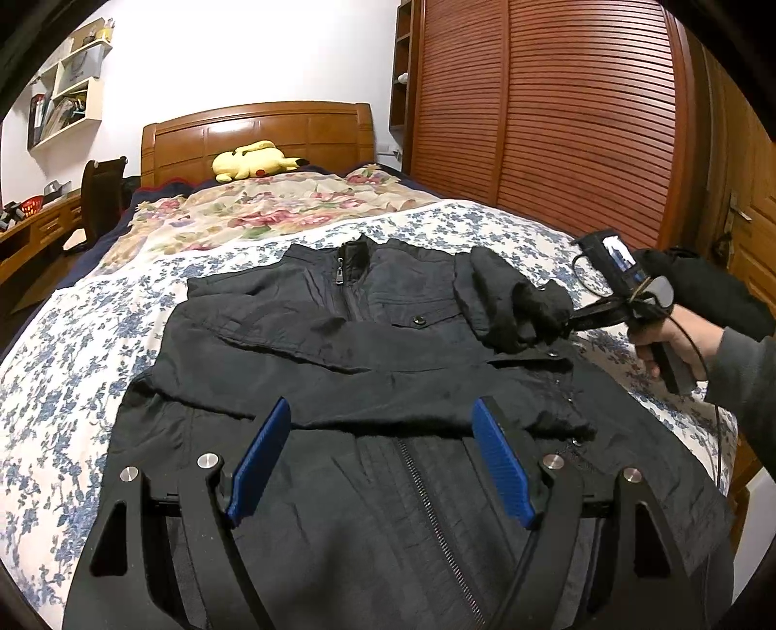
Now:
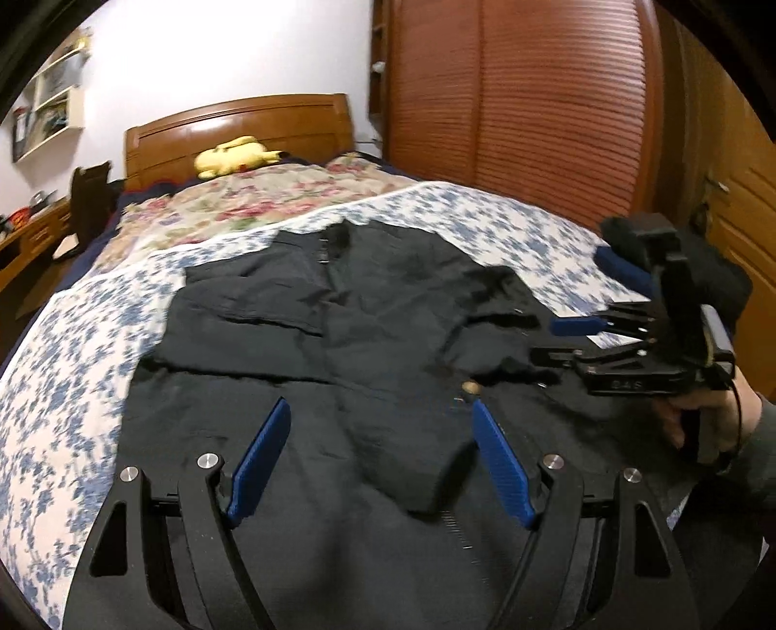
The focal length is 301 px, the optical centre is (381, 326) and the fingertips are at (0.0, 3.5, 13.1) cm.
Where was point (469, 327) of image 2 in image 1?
[498, 371]
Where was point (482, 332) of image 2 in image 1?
[511, 376]
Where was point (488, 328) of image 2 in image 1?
[518, 373]
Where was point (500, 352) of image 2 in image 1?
[533, 405]
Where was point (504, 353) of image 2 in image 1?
[537, 406]
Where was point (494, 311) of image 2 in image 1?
[527, 357]
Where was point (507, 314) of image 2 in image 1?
[539, 359]
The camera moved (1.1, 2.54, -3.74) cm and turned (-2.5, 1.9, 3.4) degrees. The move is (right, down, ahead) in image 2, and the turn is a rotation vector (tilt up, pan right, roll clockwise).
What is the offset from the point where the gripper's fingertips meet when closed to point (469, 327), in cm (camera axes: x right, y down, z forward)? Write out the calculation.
In image 1: (498, 371)
Lens distortion: too large to triangulate
Depth ≈ 31.9 cm
Right of the camera ≈ 9.6 cm
Down from the camera ≈ 0.1 cm
Offset = (right, down, depth) − fingertips = (9.6, 0.1, 31.9) − (0.0, 3.5, 13.1) = (9.6, -3.4, 18.8) cm
Would closing now pinch that exact spot? no
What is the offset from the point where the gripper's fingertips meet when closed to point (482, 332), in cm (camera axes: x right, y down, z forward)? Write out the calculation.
In image 1: (511, 376)
Lens distortion: too large to triangulate
Depth ≈ 30.8 cm
Right of the camera ≈ 10.8 cm
Down from the camera ≈ 0.6 cm
Offset = (right, down, depth) − fingertips = (10.8, 0.6, 30.8) − (0.0, 3.5, 13.1) = (10.8, -2.9, 17.7) cm
Would closing now pinch that exact spot? no
